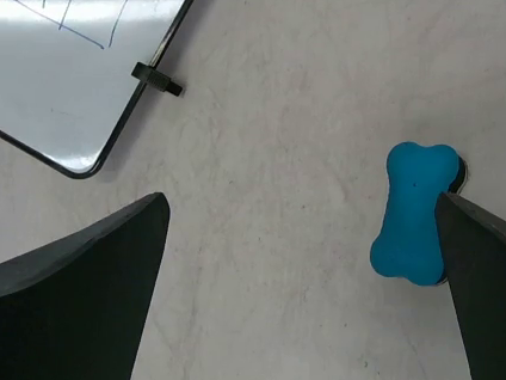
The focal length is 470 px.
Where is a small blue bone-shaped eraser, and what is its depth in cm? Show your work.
Position in the image: (413, 213)
Endpoints: (406, 278), (430, 145)
Span in pixels = √((430 − 406)² + (278 − 145)²) = 135 px
Physical span ≈ 6.8 cm
Depth = focal length × physical span / span in pixels = 470 × 6.8 / 135 = 23.7 cm
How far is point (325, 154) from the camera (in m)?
0.298
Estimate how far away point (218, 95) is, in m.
0.365
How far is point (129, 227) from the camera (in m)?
0.118
